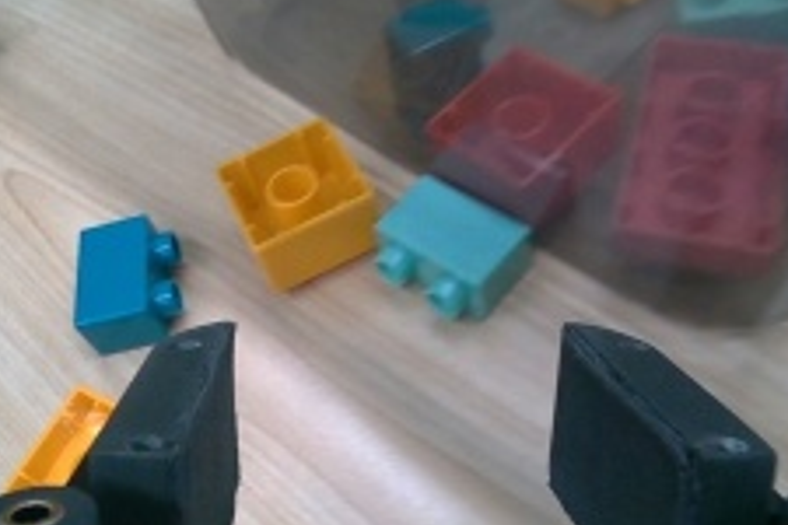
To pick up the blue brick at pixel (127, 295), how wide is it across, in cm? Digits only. 2.4
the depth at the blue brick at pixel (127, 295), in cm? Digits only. 18.8
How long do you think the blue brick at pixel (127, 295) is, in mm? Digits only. 34
